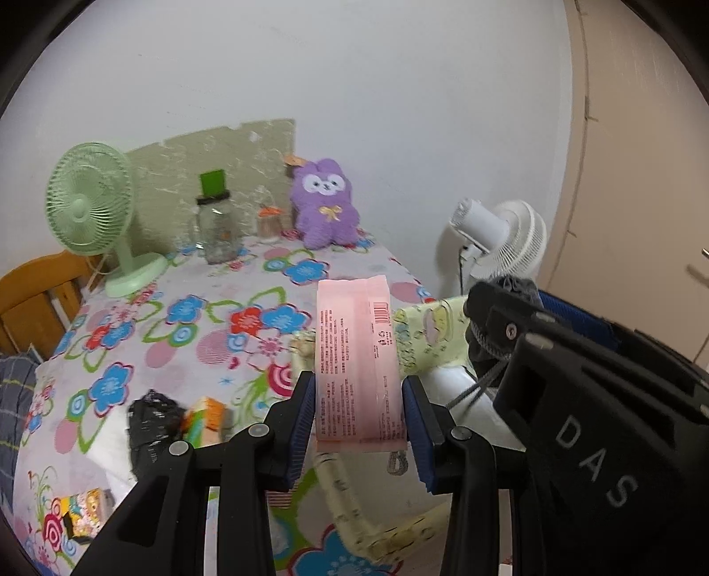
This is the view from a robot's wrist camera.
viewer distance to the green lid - 42.1 centimeters
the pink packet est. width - 3.8 centimeters
